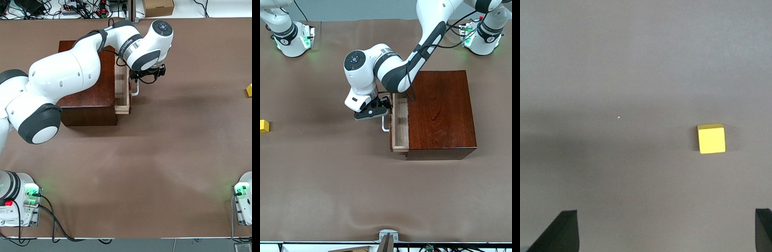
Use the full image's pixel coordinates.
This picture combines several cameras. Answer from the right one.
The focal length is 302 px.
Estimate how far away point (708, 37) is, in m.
0.606
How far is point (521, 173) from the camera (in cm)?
64.4
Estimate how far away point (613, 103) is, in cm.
62.4
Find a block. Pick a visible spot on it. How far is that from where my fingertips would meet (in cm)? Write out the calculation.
Where the fingertips would meet: pixel (667, 214), depth ≈ 16.4 cm
Block: pixel (711, 140), depth ≈ 58.4 cm
Ahead = object depth − fingertip depth = 58.4 − 16.4 = 42.0 cm
Right of the fingertips ≈ 5.9 cm
Down from the fingertips ≈ 0.8 cm
Straight-line distance = √(ahead² + right² + down²) = √(42.0² + 5.9² + 0.8²) = 42.4 cm
